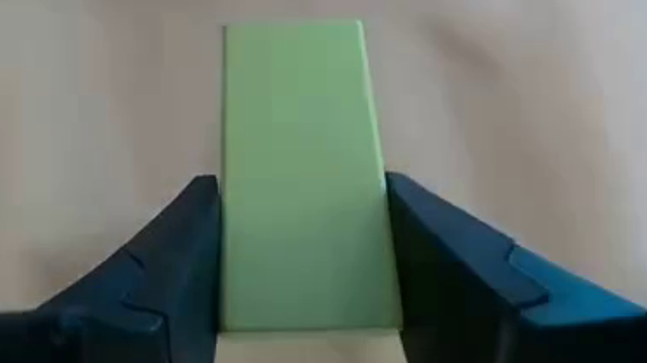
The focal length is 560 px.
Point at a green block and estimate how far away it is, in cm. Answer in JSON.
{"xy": [307, 249], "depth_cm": 9.2}
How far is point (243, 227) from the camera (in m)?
0.093
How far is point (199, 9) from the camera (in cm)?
18.0
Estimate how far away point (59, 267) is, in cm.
15.3
